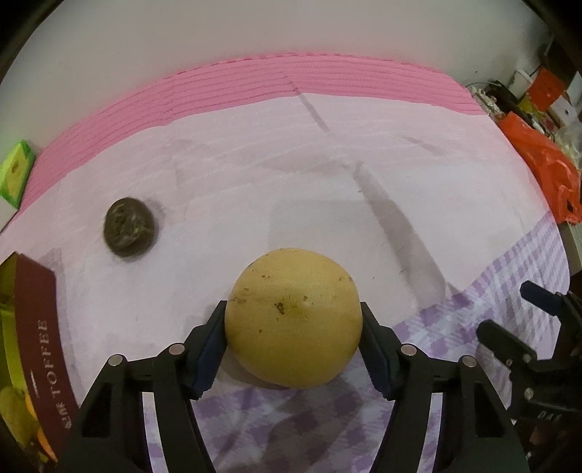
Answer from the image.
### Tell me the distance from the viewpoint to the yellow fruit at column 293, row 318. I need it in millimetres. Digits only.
75

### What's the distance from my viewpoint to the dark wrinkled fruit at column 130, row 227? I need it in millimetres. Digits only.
114

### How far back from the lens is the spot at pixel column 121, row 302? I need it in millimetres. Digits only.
112

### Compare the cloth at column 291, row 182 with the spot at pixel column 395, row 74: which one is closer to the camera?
cloth at column 291, row 182

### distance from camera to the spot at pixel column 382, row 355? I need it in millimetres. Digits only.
71

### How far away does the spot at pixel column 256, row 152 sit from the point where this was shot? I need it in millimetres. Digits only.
166

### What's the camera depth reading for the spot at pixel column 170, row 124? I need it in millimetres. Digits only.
177

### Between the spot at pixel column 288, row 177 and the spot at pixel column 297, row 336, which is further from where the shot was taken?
spot at pixel column 288, row 177

